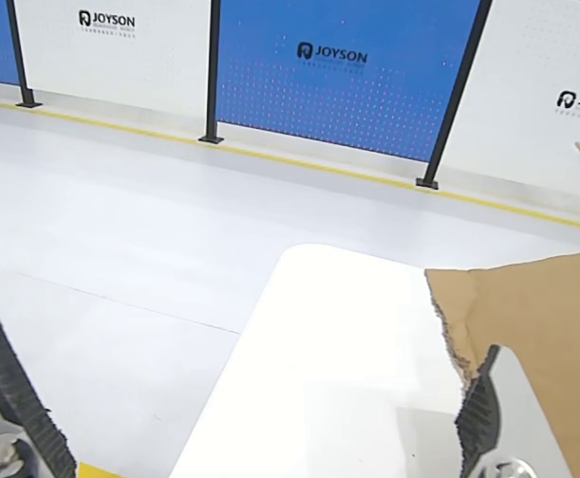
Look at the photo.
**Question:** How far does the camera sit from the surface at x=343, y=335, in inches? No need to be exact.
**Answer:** It's 15 inches away.

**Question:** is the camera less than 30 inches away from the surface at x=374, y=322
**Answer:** Yep

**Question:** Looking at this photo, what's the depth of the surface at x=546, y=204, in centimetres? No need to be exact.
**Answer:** 294 centimetres, roughly.

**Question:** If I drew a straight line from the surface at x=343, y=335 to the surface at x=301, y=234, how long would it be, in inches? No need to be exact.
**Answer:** Roughly 68 inches.

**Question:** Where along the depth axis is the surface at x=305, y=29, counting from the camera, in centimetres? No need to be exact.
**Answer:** The camera is 284 centimetres from the surface at x=305, y=29.

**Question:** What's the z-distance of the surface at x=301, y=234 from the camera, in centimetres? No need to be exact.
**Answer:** I'd say 213 centimetres.

